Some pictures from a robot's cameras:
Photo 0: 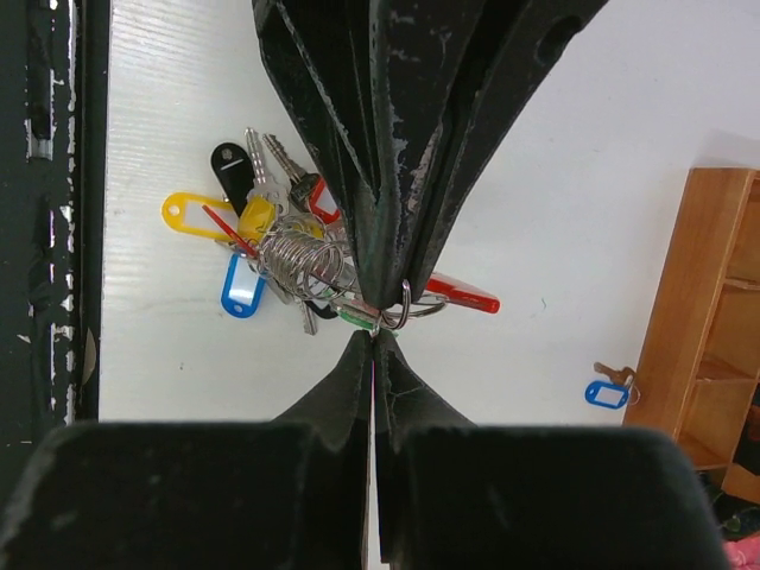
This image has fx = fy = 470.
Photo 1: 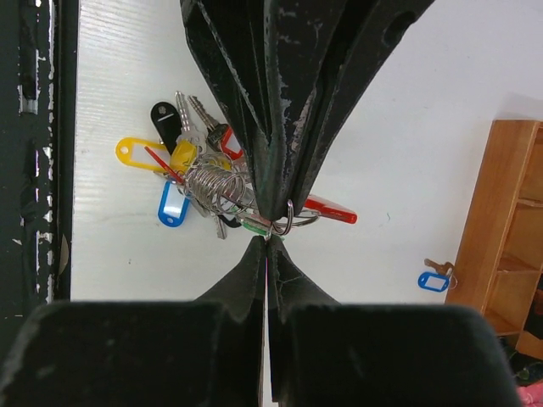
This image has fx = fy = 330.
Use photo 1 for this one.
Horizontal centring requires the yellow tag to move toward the right.
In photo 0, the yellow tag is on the left.
